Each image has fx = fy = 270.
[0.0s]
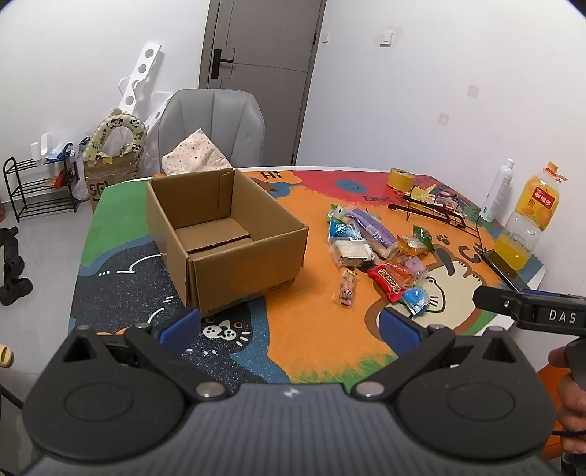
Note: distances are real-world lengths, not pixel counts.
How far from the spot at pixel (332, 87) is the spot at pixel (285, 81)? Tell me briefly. Somewhere around 42 cm.
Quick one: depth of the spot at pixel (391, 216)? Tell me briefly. Looks like 63 cm.
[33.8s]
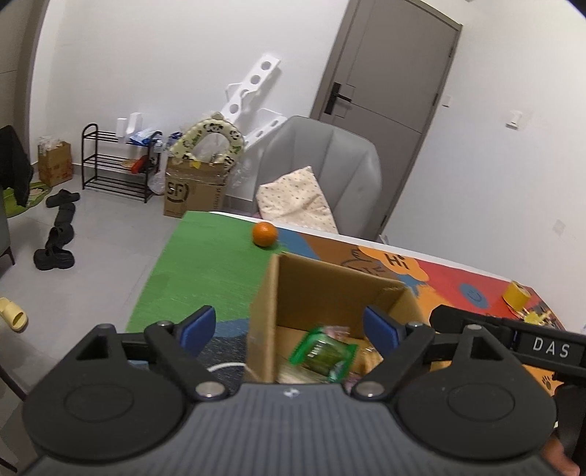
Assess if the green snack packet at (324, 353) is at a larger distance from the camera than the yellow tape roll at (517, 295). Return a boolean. False
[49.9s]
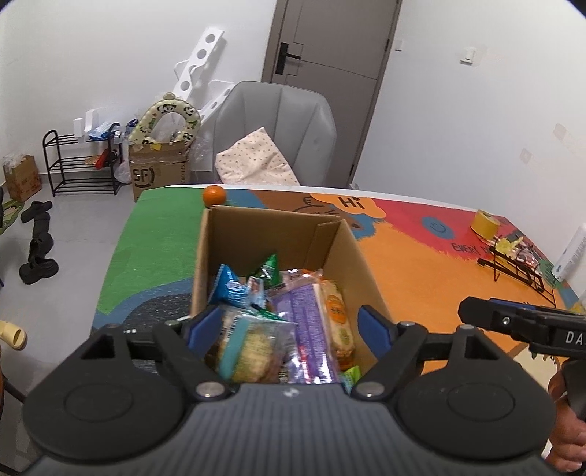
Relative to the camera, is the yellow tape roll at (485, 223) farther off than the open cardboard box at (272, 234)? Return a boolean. True
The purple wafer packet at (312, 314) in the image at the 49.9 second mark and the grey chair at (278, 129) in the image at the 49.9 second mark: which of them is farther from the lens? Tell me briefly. The grey chair sits farther back.
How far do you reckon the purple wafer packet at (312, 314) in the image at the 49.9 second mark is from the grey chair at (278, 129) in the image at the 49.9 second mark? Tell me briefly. About 96 cm apart.
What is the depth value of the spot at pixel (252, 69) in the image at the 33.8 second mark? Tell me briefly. 150 cm from the camera.
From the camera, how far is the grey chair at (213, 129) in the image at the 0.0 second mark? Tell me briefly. It's roughly 113 cm from the lens.
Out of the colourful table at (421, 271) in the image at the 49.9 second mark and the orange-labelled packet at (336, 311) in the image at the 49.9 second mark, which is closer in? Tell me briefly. The nearer one is the orange-labelled packet.
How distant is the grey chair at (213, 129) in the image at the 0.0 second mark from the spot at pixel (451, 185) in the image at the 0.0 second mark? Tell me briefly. It comes to 108 cm.
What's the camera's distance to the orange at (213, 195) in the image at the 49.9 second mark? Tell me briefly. 45 cm or so.
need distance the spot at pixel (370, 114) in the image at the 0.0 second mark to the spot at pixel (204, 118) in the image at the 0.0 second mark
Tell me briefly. They're about 92 cm apart.
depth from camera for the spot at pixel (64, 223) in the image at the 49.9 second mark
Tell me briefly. Around 135 cm.
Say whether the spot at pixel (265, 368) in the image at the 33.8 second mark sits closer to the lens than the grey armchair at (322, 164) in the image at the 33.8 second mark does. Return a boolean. True
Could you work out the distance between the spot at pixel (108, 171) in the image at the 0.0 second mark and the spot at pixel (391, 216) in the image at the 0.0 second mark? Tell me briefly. Roughly 170 cm in a straight line.
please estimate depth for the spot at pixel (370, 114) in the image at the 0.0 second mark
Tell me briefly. Close to 141 cm.
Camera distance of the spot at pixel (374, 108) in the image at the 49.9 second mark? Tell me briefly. Approximately 186 cm.
